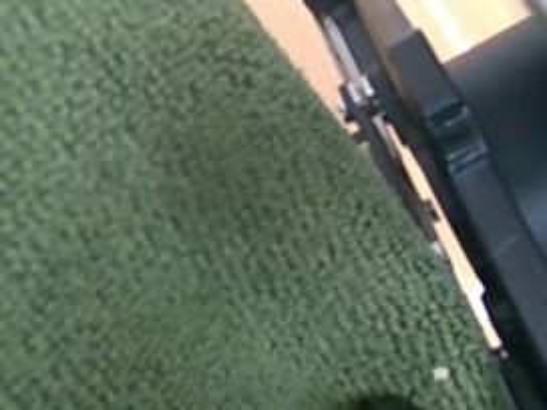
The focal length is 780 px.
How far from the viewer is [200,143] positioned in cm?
10.7

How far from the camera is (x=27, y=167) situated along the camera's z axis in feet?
0.29

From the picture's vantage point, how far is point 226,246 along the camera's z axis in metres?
0.11

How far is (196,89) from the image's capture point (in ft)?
0.36

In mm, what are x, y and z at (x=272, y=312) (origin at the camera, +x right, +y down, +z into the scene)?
(0, 15, 108)

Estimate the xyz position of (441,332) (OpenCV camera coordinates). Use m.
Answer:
(0.025, 0.020, 0.120)

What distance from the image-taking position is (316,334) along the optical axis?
110 millimetres

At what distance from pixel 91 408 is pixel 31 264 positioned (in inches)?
0.71

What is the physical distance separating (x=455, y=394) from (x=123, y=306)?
0.06 metres

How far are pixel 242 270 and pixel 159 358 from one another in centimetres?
1.9

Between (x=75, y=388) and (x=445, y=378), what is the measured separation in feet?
0.19

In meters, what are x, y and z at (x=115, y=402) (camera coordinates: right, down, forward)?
(-0.018, 0.023, 0.089)

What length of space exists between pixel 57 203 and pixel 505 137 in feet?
0.25

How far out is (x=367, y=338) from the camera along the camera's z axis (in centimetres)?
11.4

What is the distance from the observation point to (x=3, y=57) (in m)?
0.09

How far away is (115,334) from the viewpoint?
0.09 meters

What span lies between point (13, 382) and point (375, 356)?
54 millimetres

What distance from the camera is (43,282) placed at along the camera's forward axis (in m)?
0.09
